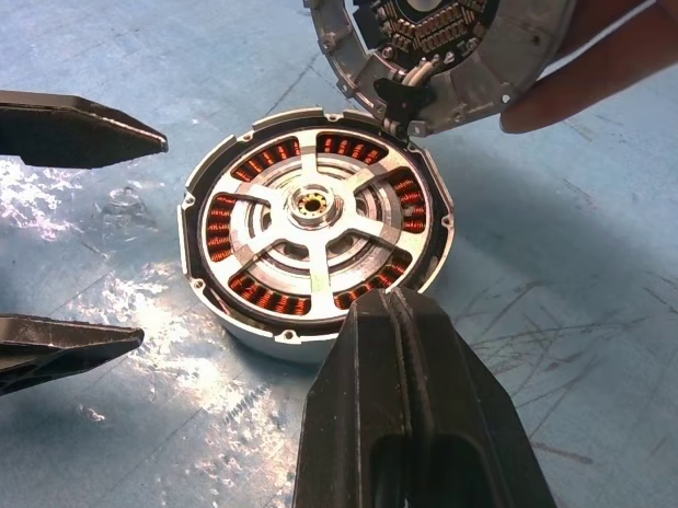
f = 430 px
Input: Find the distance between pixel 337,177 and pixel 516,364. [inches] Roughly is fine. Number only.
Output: 4
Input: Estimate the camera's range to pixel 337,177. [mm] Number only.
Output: 164
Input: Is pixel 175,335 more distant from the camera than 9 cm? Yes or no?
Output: Yes
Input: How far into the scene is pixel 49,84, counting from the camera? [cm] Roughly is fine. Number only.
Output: 24
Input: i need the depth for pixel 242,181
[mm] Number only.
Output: 164
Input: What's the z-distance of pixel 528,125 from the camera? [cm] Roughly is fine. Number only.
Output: 14
